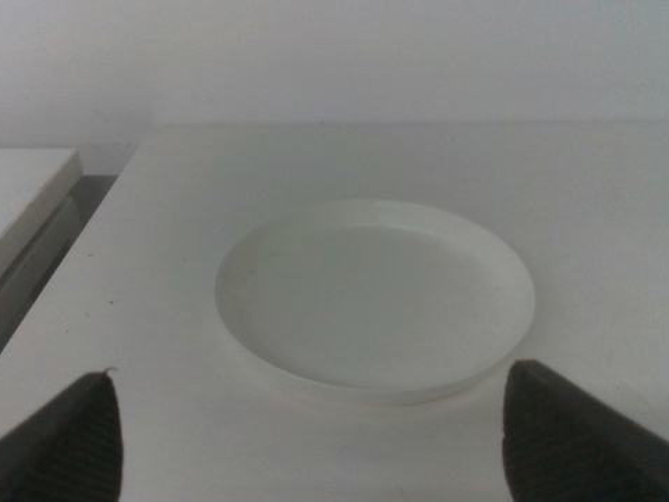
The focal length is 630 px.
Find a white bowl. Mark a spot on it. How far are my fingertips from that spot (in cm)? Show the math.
Where the fingertips would meet: at (311, 415), depth ≈ 11.9 cm
White bowl: at (375, 296), depth ≈ 38.6 cm
Forward = object depth − fingertip depth = 38.6 − 11.9 = 26.7 cm
Right of the fingertips ≈ 4.8 cm
Down from the fingertips ≈ -0.4 cm
Total distance = √(forward² + right² + down²) = √(26.7² + 4.8² + (-0.4)²) = 27.1 cm
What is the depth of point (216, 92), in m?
0.601
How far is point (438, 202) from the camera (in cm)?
48.1
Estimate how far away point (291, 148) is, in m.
0.575
